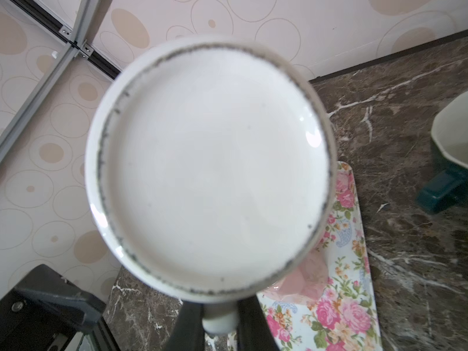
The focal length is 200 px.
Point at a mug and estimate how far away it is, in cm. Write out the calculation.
Location: (209, 170)
Edges: (130, 272), (291, 64)
Span in the image = √((291 - 130)² + (272 - 64)²) = 263 px
True span ≈ 7.3 cm
Depth = focal length · true span / span in the image = 200 · 7.3 / 263 = 5.6 cm
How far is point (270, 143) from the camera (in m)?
0.060
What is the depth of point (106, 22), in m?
0.550
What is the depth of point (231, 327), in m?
0.073
